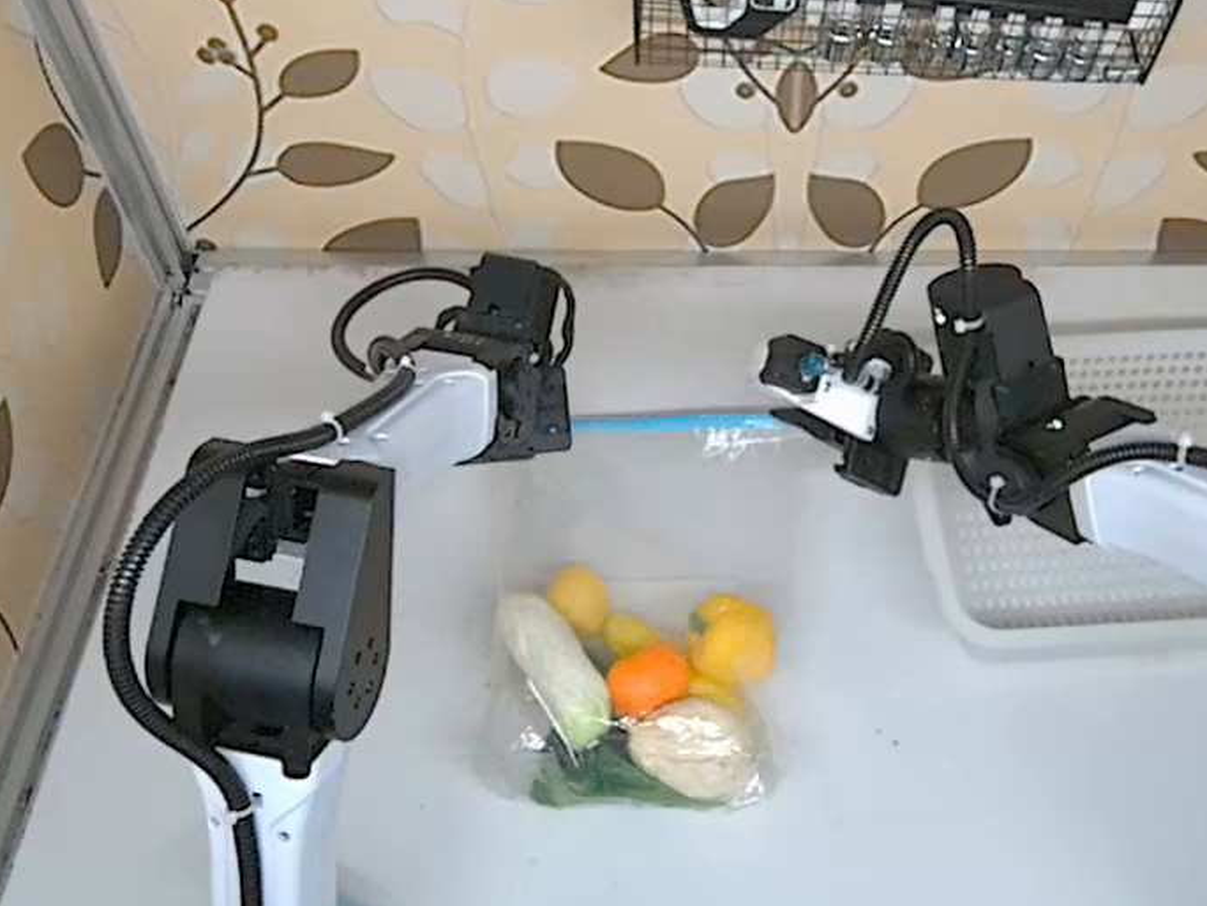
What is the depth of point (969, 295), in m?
0.755
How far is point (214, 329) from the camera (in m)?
1.208
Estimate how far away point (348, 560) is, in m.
0.573
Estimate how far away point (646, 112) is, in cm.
113.5
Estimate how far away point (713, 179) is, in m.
1.201
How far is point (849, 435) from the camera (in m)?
0.842
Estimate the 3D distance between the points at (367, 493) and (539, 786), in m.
0.371
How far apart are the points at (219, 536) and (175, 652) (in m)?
0.055
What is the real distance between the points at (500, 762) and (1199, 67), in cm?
78.8
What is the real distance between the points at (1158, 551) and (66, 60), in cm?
92.7
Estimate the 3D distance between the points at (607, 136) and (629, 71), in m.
0.074
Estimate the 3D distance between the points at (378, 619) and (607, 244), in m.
0.684
